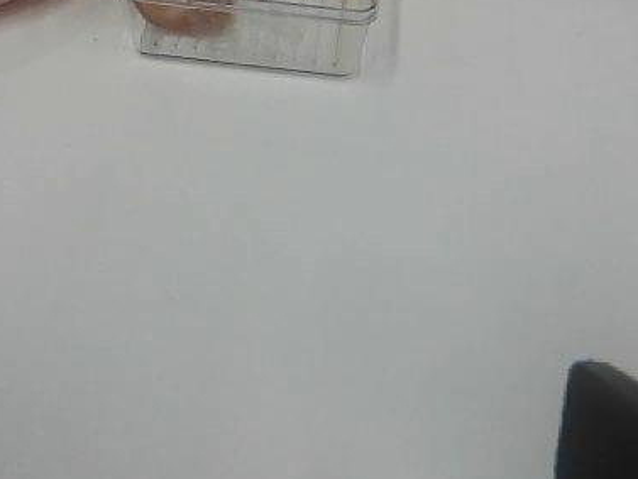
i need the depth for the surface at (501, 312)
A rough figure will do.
Its depth is about 37 centimeters.
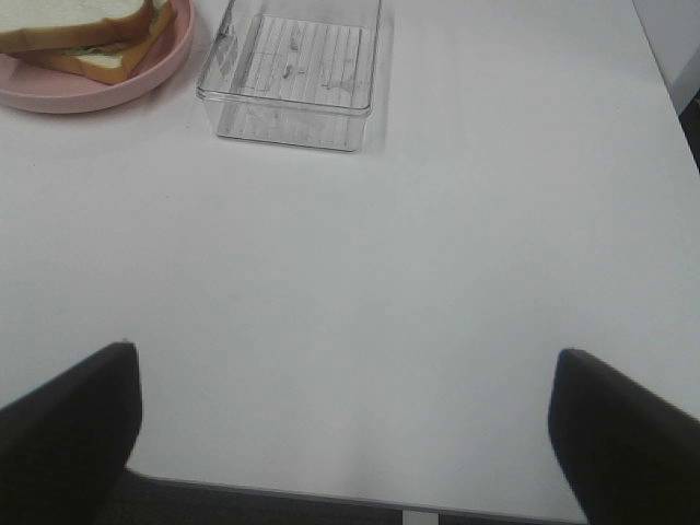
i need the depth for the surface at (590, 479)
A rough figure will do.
Its depth is about 11 centimeters.
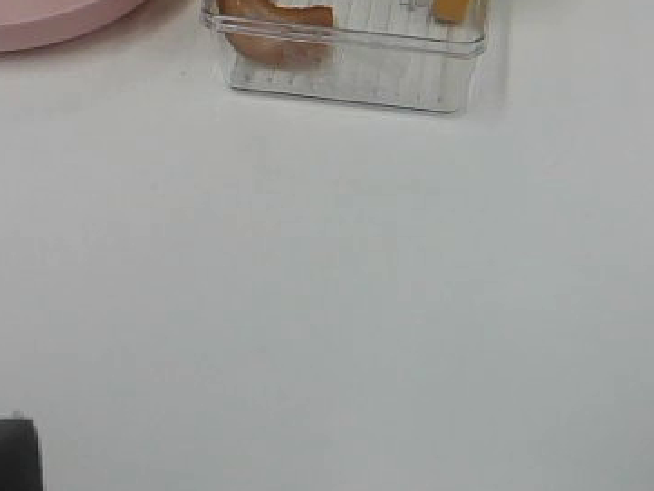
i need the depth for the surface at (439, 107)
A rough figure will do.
Its depth is about 44 centimeters.
